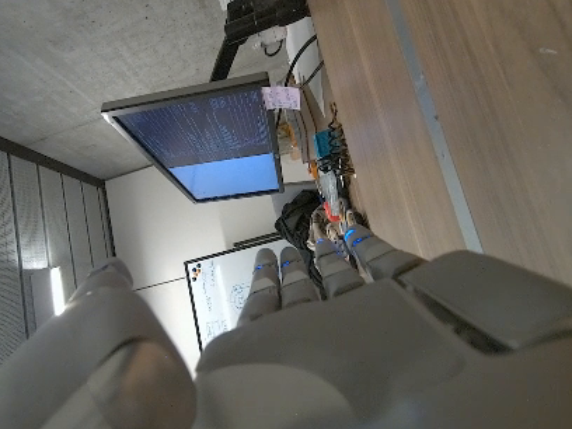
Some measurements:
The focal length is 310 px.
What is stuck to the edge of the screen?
A small pinkish paper note with writing is stuck to the edge of the screen.
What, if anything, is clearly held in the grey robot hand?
Nothing that can be clearly seen.
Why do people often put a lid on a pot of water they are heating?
A lid traps heat, so the water comes to the boil faster.
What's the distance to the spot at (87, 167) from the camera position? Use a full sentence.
The camera depth at the spot at (87, 167) is 225cm.
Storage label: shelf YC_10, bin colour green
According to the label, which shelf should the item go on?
Shelf YC_10
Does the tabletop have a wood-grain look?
Yes, it does.
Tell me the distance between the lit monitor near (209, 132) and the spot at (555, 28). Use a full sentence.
The estimated distance from the spot at (555, 28) to the lit monitor near (209, 132) is 71cm.
